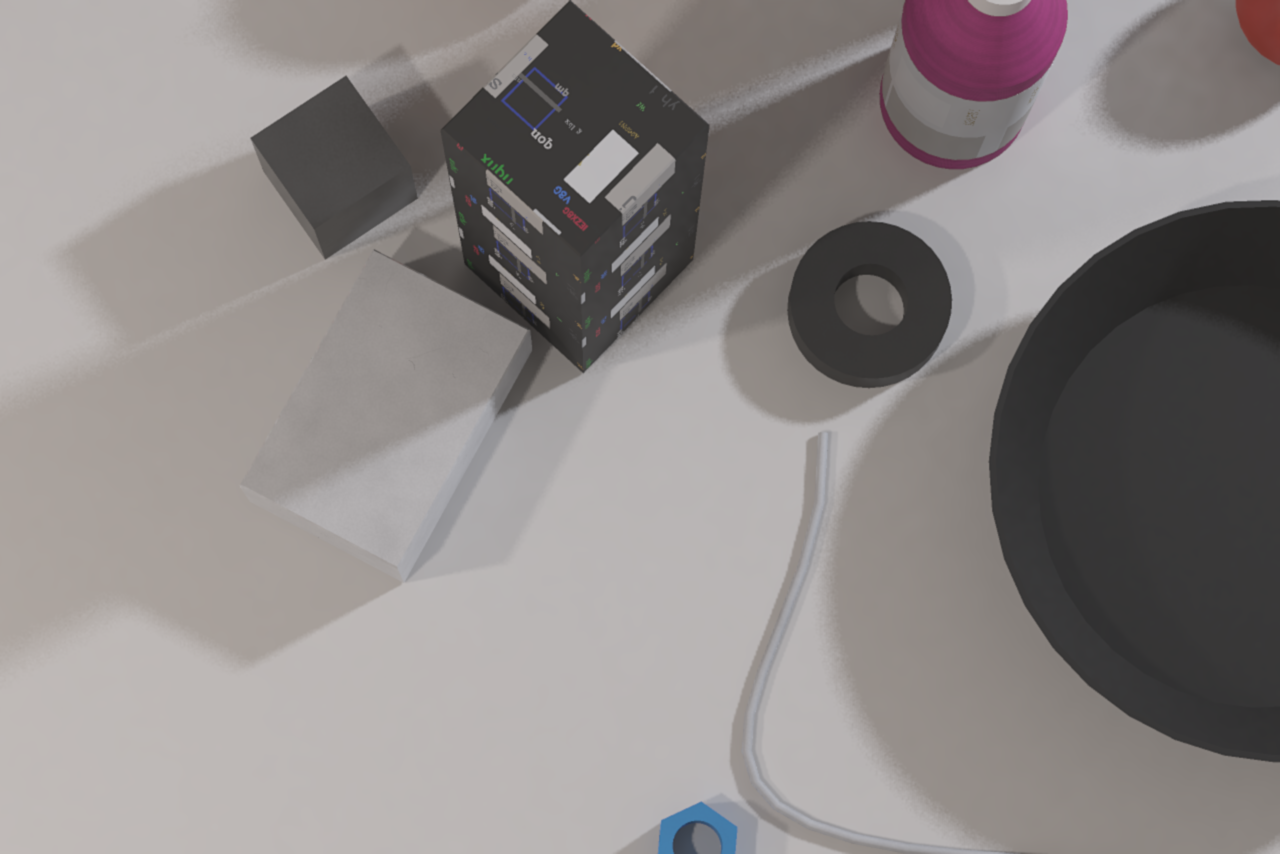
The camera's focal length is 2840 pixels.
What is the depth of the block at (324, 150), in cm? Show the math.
True size ≈ 6.4 cm
Edge pixels: (296, 108), (375, 226)
Size in pixels = sqrt((375 - 296)^2 + (226 - 108)^2) = 142 px
Depth = focal length * true size / size in pixels = 2840 * 6.4 / 142 = 128.0 cm
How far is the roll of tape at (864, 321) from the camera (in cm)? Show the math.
True size ≈ 7.3 cm
Edge pixels: (849, 385), (889, 224)
Size in pixels = sqrt((889 - 849)^2 + (385 - 224)^2) = 166 px
Depth = focal length * true size / size in pixels = 2840 * 7.3 / 166 = 124.9 cm
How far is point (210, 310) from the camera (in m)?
1.24
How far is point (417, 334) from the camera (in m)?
1.20
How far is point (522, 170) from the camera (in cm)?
105.5
